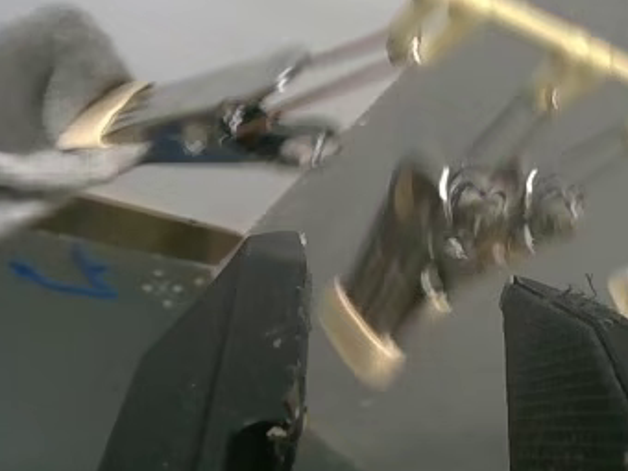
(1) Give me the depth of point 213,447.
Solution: 6.1 centimeters.
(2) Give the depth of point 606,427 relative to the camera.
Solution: 7.0 centimeters.
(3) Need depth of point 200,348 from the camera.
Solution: 7.1 centimeters.
